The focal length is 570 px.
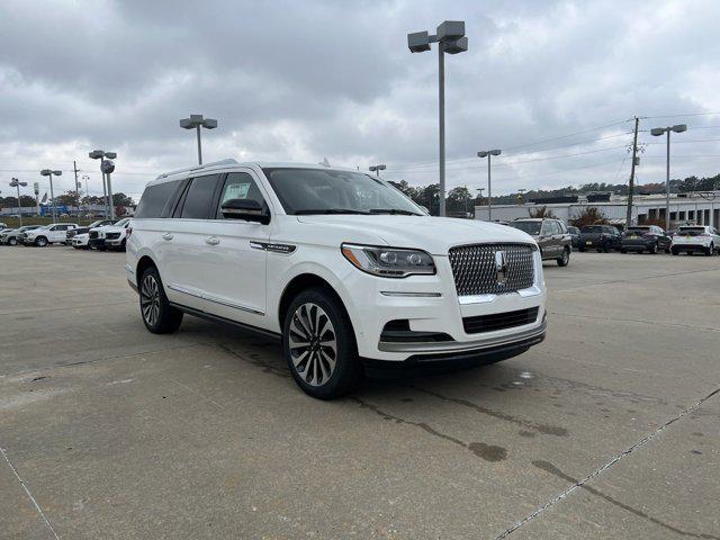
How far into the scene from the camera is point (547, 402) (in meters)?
4.47

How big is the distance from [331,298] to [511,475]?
69.5 inches

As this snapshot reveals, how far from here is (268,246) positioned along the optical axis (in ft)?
15.9

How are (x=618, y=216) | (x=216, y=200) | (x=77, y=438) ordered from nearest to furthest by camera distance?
1. (x=77, y=438)
2. (x=216, y=200)
3. (x=618, y=216)

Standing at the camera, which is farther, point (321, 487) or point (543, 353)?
point (543, 353)

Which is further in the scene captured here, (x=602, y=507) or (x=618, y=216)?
(x=618, y=216)

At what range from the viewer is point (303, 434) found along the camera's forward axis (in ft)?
12.4

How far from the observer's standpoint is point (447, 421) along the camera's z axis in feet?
13.3

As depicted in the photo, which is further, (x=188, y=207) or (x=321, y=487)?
(x=188, y=207)

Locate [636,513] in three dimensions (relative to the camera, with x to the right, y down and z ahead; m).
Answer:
(1.37, 1.21, 2.82)

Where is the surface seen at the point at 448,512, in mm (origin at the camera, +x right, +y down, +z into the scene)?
(440, 1207, 2832)

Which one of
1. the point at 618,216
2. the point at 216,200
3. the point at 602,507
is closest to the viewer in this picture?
the point at 602,507

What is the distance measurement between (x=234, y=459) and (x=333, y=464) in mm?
604

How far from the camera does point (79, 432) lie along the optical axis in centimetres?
386

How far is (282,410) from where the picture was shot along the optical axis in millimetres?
4262

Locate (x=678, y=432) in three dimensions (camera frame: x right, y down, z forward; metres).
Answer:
(2.16, 1.10, 3.85)

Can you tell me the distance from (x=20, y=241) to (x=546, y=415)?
47.8 metres

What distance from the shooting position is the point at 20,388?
4840 millimetres

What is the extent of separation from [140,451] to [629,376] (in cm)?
420

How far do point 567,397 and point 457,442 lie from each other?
1395 millimetres

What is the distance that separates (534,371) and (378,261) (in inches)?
89.8

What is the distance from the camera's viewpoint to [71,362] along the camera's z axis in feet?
18.7

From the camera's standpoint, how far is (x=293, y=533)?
2664 millimetres
